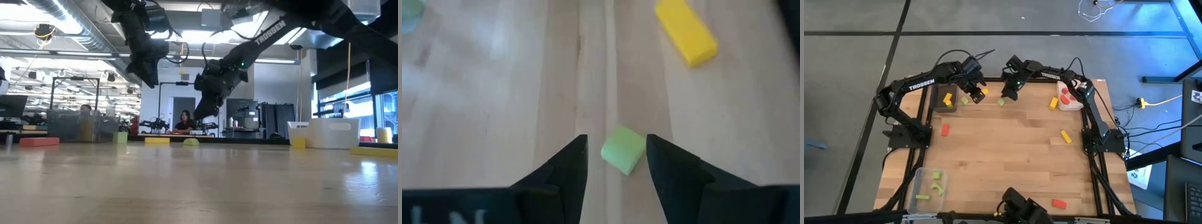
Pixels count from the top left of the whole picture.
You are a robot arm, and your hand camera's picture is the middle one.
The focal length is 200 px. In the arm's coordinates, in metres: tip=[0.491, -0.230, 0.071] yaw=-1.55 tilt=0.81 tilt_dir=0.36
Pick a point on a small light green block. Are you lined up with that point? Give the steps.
Small light green block: at (623, 150)
Going straight down, the gripper lands at: (640, 164)
Gap right in the picture ≈ -0.013 m
Gap up in the picture ≈ 0.012 m
Picture right, in the arm's axes = (cos(yaw), sin(yaw)) = (cos(-1.55), sin(-1.55)) = (0.021, -1.000)
Picture up, in the arm's axes = (-sin(yaw), cos(yaw)) = (1.000, 0.021)
Move = gap right × picture right + gap up × picture up = -0.013 × (0.021, -1.000) + 0.012 × (1.000, 0.021) = (0.012, 0.013) m
Target = tip + move = (0.491, -0.230) + (0.012, 0.013) = (0.503, -0.217) m
Length of the move = √(0.012² + 0.013²) = 0.018 m
Lined up (within 0.02 m)? 0.018 < 0.02, so yes
